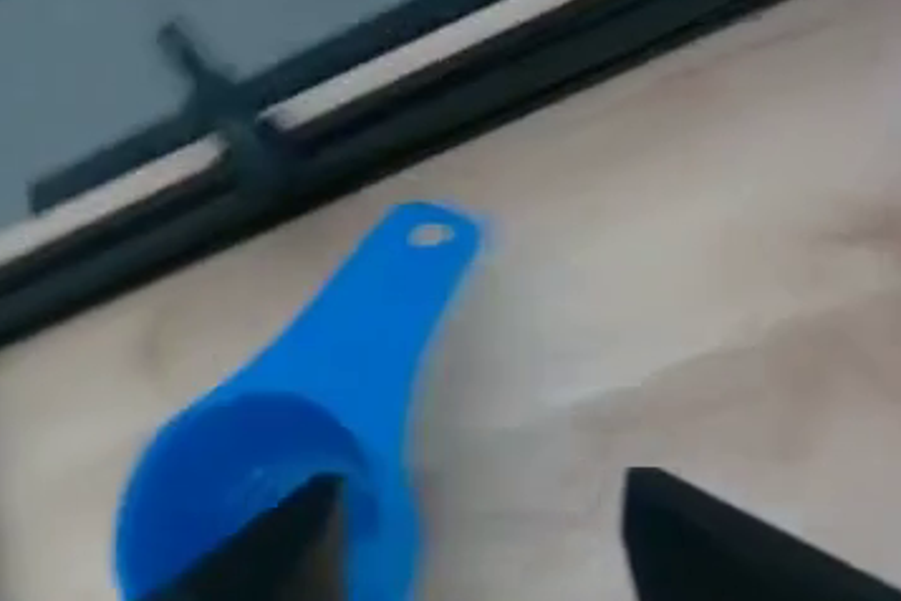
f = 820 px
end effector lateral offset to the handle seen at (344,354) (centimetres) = 2.6 left
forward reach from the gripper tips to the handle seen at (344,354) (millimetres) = 99
